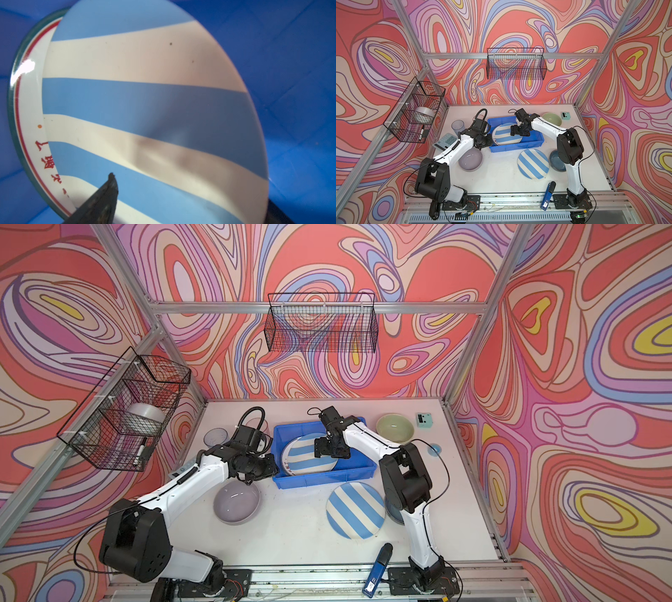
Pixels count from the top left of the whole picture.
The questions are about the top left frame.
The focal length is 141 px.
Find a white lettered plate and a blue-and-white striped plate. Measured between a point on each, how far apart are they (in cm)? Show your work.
White lettered plate: at (30, 109), depth ≈ 14.6 cm
Blue-and-white striped plate: at (150, 100), depth ≈ 9.0 cm
Difference in the image plane ≈ 13.5 cm
Depth difference = 14.6 - 9.0 = 5.6 cm
Straight-line distance = √(difference in the image plane² + depth difference²) = √(13.5² + 5.6²) = 14.6 cm
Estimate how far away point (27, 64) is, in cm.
13.9
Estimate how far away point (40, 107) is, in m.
0.148
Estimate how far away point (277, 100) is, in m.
0.110
